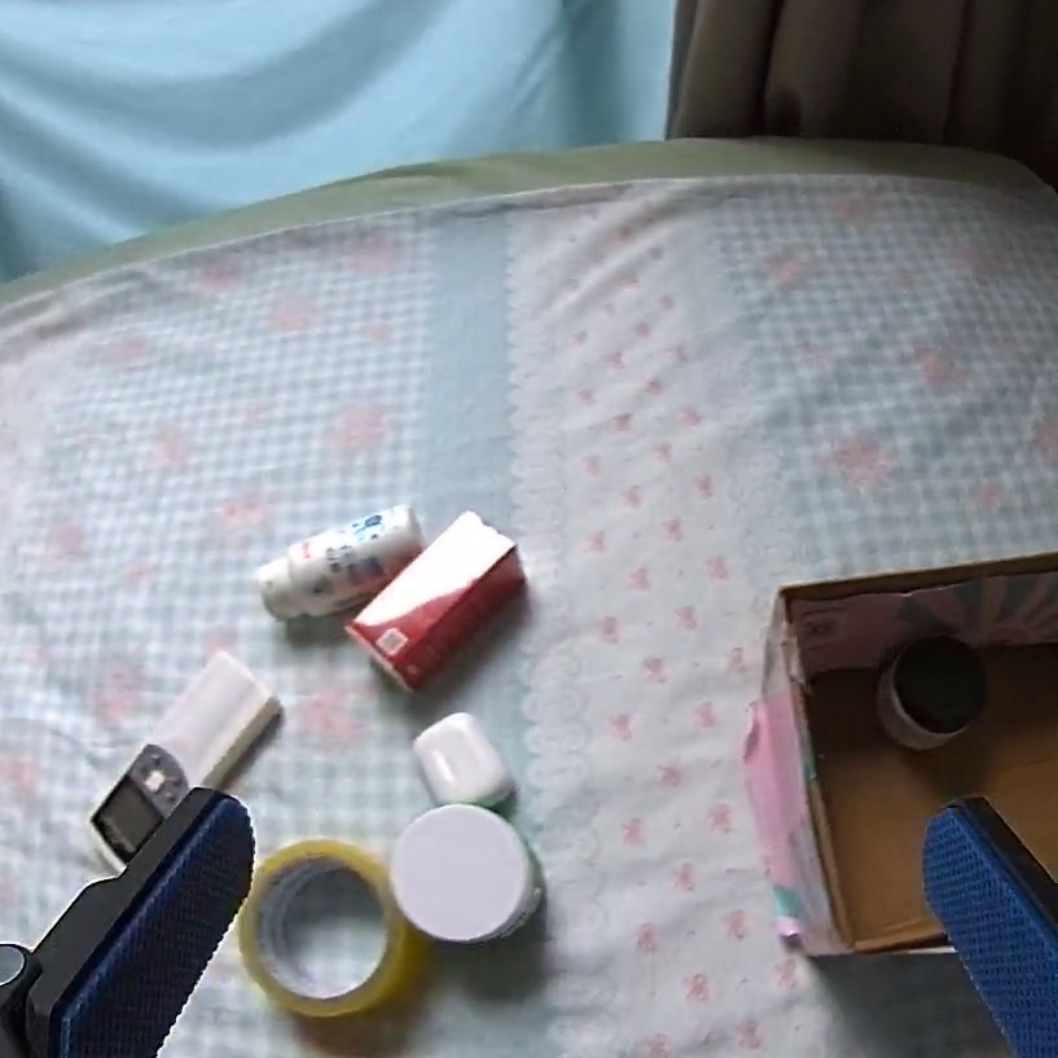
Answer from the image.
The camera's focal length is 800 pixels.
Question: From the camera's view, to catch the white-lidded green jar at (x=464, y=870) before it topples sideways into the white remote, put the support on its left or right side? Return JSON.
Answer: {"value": "left"}

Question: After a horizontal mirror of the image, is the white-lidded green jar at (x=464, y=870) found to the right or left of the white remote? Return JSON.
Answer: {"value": "left"}

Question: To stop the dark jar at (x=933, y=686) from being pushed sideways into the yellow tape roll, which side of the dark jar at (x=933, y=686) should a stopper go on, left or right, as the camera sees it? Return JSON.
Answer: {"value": "left"}

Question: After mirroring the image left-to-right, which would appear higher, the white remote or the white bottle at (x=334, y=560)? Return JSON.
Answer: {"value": "the white bottle"}

